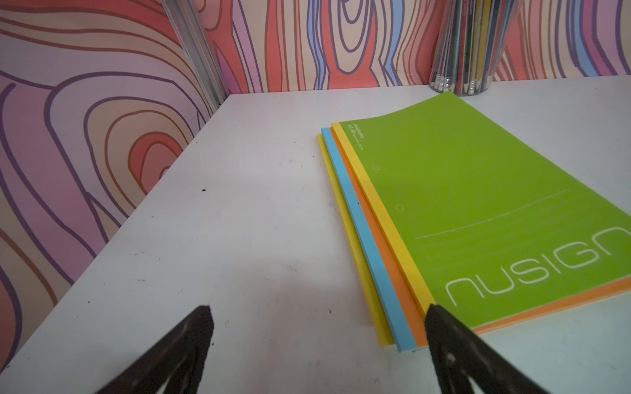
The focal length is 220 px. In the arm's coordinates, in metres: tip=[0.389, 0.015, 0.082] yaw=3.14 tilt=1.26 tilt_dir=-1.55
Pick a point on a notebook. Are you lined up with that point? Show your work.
Notebook: at (478, 204)
Where the gripper would land, going straight down: (326, 357)
Error right in the picture: about 0.123 m
Error up in the picture: about 0.082 m
Picture right, in the arm's axes = (cos(yaw), sin(yaw)) = (cos(3.14), sin(3.14)) = (-1.000, 0.002)
Picture up, in the arm's axes = (-sin(yaw), cos(yaw)) = (-0.002, -1.000)
Move = error right * picture right + error up * picture up = 0.123 * (-1.000, 0.002) + 0.082 * (-0.002, -1.000) = (-0.123, -0.082) m
New position = tip + move = (0.389, 0.015) + (-0.123, -0.082) = (0.266, -0.067) m
Distance to move = sqrt((-0.123)^2 + (-0.082)^2) = 0.148 m
Lined up (within 0.02 m)? 0.148 >= 0.02, so no
